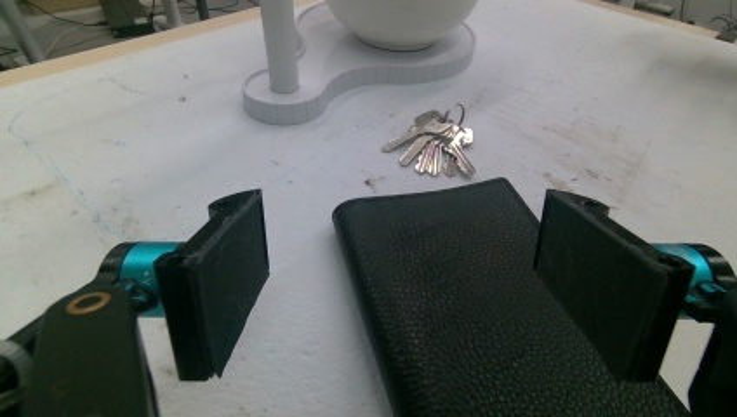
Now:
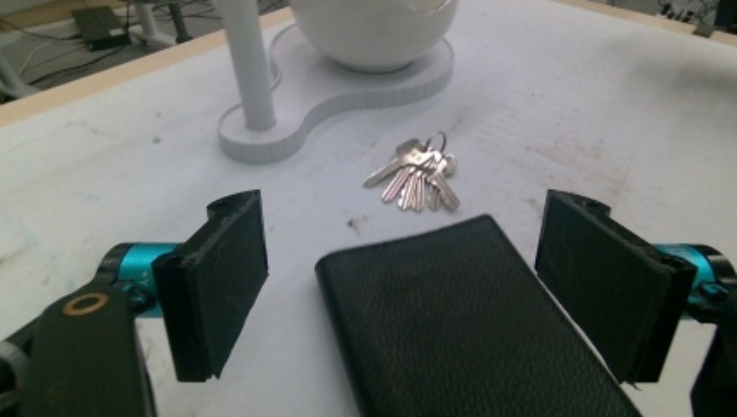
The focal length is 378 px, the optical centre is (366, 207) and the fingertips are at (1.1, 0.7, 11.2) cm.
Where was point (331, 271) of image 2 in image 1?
[348, 216]
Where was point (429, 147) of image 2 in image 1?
[447, 118]
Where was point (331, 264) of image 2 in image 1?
[348, 210]
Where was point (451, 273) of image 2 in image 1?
[465, 226]
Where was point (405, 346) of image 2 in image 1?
[419, 286]
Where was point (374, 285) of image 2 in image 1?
[390, 231]
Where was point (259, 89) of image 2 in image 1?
[287, 54]
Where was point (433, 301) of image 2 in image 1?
[447, 248]
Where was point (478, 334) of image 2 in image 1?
[491, 280]
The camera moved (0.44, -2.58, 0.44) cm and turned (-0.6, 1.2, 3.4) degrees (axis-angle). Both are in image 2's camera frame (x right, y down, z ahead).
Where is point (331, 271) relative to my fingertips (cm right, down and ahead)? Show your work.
Same point in image 1: (348, 216)
Lens distortion: small
Without the rotation = (348, 216) rotated by (0.6, -1.2, -3.4) degrees = (341, 213)
Shift in y = 213 − 271 = -58 px
Pixels from centre = 213 − 207 = 6 px
Depth = (focal length × move down − pixels from centre × move ahead) ÷ shift = (378 × (-2.58) − 6 × 0.44) ÷ (-58) = (-975.24 − 2.64) ÷ (-58) = -977.88 ÷ (-58) = 16.9 cm
Right of the camera = (x − centre x) × depth ÷ focal length = (331 − 366) × 16.9 ÷ 378 = -1.6 cm
Down from the camera = (y − centre y) × depth ÷ focal length = (271 − 207) × 16.9 ÷ 378 = 2.9 cm
From the fingertips = (right, down, depth) − fingertips = (-1.6, 2.9, 16.9) − (1.1, 0.7, 11.2) = (-2.7, 2.2, 5.7) cm
Between the fingers? no
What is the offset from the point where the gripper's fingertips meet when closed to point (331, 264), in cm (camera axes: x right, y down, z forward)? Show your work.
Same point in image 1: (348, 210)
Lens distortion: small
Without the rotation = (348, 210) rotated by (0.6, -1.2, -3.4) degrees = (340, 207)
Shift in y = 207 − 264 = -57 px
Pixels from centre = 207 − 207 = 0 px
Depth = (focal length × move down − pixels from centre × move ahead) ÷ shift = (378 × (-2.58) − 0 × 0.44) ÷ (-57) = (-975.24 − 0) ÷ (-57) = -975.24 ÷ (-57) = 17.1 cm
Right of the camera = (x − centre x) × depth ÷ focal length = (331 − 366) × 17.1 ÷ 378 = -1.6 cm
Down from the camera = (y − centre y) × depth ÷ focal length = (264 − 207) × 17.1 ÷ 378 = 2.6 cm
From the fingertips = (right, down, depth) − fingertips = (-1.6, 2.6, 17.1) − (1.1, 0.7, 11.2) = (-2.7, 1.9, 5.9) cm
Between the fingers? no
